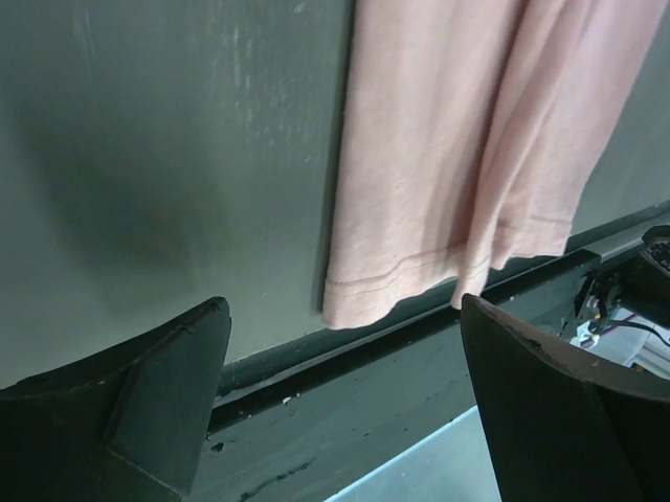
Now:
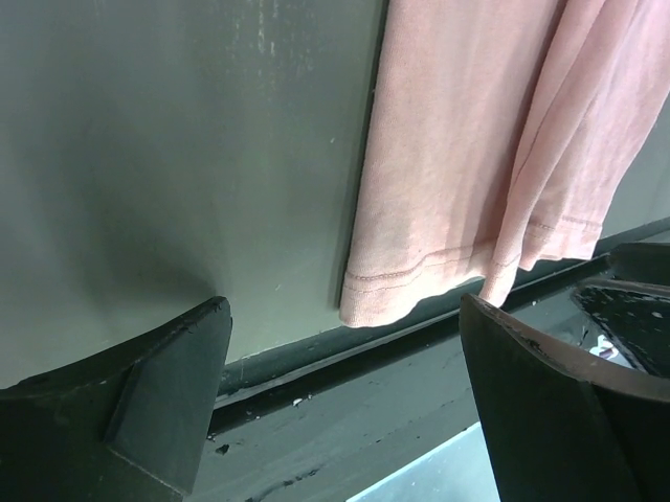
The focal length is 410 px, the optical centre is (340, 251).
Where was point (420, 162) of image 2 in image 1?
[390, 176]
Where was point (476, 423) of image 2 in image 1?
[464, 415]
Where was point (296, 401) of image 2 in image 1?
[286, 399]
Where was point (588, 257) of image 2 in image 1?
[560, 253]
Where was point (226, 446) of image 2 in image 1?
[221, 444]
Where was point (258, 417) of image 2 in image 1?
[249, 416]
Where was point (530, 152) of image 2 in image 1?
[494, 161]
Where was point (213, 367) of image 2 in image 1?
on the gripper
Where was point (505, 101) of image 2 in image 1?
[468, 116]
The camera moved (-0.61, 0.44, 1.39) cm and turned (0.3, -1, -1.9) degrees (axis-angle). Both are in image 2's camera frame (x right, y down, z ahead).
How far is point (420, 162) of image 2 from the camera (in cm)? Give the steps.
Match in image 1: (390, 176)
Lens distortion: small
Corrected for the turn = (390, 176) rotated by (-0.3, 1, 1.9) degrees = (400, 180)
Disparity in x = 400 - 420 = -20 px
Pixels from centre = 400 - 340 = 60 px
Depth = (focal length · move right - pixels from centre · move ahead) / disparity = (410 · (-0.61) - 60 · 1.39) / (-20) = (-250.1 - 83.4) / (-20) = -333.5 / (-20) = 16.7 cm
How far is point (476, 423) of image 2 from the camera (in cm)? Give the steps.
Match in image 1: (464, 415)
Lens distortion: small
Corrected for the turn = (464, 415) rotated by (-0.3, 1, 1.9) degrees = (467, 423)
Disparity in x = 467 - 476 = -9 px, too small to triangulate
Estimated depth ≈ 34.7 cm
